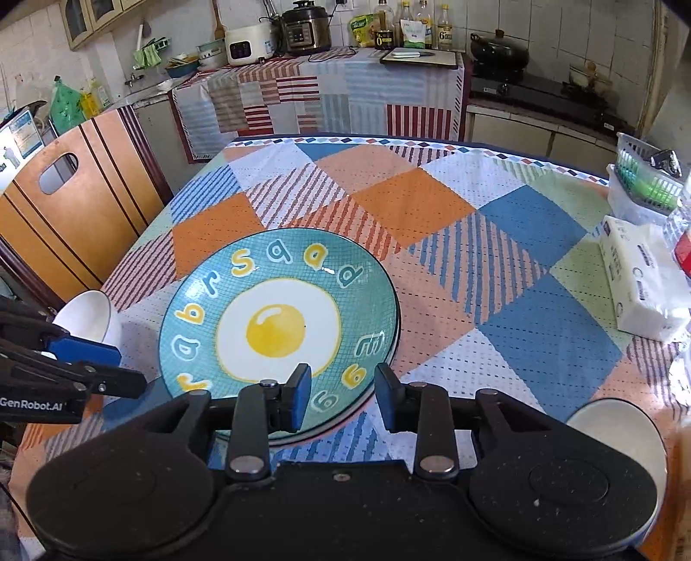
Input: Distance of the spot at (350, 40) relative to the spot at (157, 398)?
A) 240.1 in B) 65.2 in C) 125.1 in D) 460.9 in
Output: B)
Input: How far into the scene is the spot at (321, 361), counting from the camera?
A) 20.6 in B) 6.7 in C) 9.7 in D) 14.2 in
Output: C)
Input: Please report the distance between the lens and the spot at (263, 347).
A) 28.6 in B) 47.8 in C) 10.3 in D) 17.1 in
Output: C)
